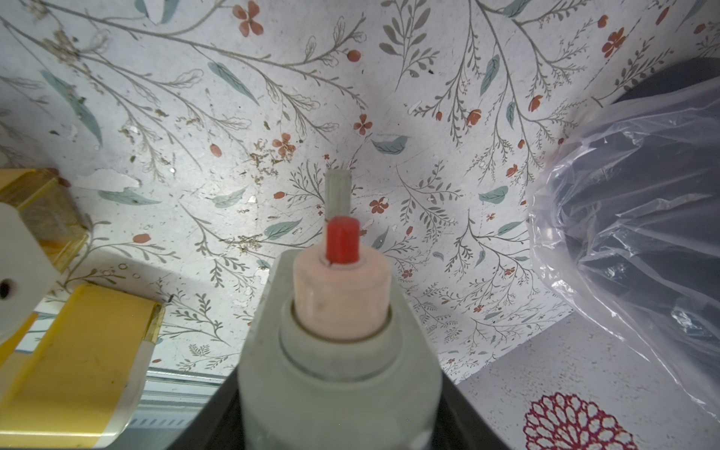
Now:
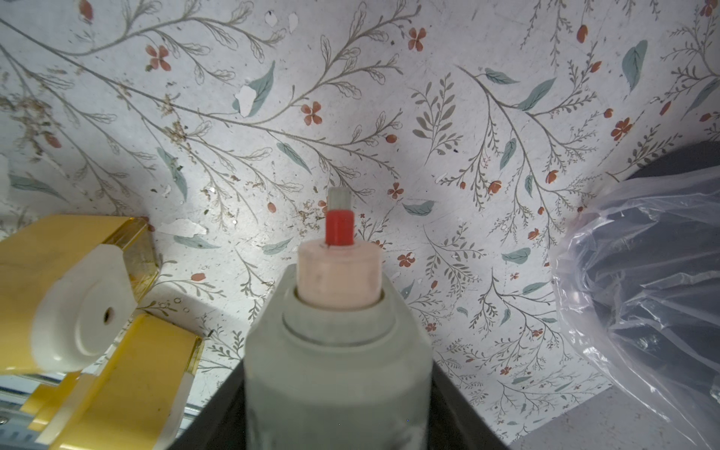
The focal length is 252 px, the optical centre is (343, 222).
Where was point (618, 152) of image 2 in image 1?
[607, 72]
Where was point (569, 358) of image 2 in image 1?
[537, 292]
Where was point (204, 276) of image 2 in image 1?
[148, 237]
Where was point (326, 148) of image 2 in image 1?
[273, 69]
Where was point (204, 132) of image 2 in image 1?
[103, 47]
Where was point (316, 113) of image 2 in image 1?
[254, 18]
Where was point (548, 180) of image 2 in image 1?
[531, 108]
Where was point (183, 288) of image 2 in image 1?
[127, 252]
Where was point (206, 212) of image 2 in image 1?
[133, 159]
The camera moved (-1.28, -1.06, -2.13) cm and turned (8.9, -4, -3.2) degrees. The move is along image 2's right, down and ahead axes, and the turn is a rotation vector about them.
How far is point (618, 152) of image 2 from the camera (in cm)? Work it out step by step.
In image 1: (607, 72)
Lens distortion: small, but non-square pixels can throw off triangulation
Estimated depth ≈ 21.4 cm
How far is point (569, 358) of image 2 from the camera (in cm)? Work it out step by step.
In image 1: (537, 292)
Lens distortion: small, but non-square pixels can throw off triangulation
Estimated depth ≈ 37.1 cm
